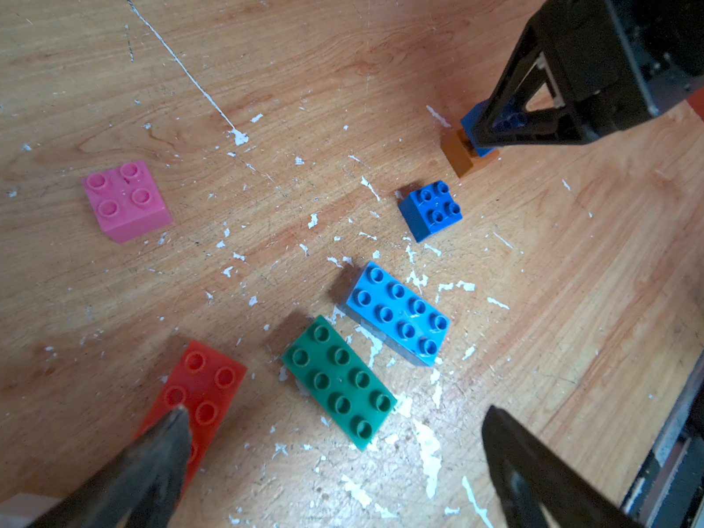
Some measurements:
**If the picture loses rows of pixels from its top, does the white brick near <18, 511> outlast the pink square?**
Yes.

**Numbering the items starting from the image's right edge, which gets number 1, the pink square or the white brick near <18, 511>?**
The pink square.

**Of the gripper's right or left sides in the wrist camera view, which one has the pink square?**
Left.

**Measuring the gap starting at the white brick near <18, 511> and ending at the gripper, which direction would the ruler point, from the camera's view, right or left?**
Right.

